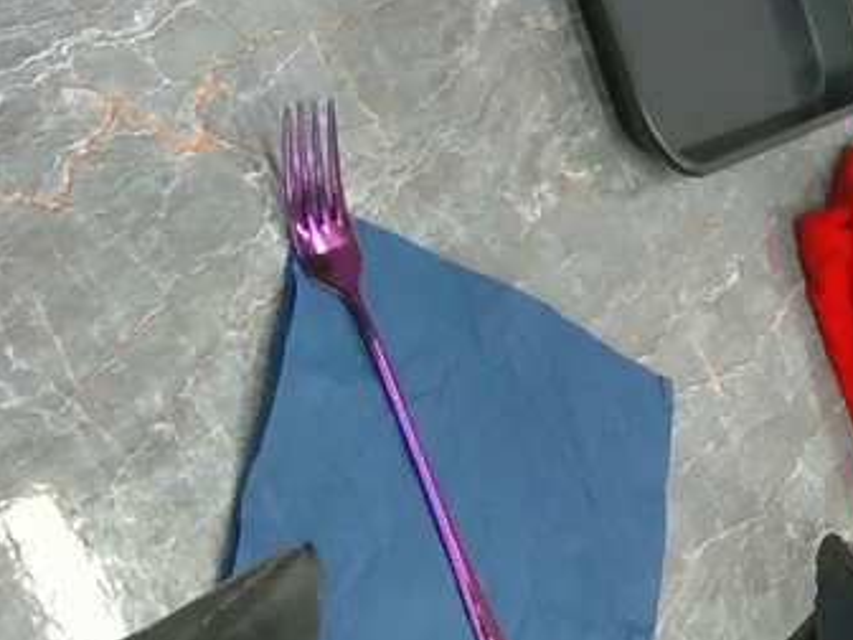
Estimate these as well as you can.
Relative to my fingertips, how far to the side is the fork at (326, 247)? left by 7.9 centimeters
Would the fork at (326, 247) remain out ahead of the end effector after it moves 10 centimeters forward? yes
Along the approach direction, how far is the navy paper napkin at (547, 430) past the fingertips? 17.3 centimeters
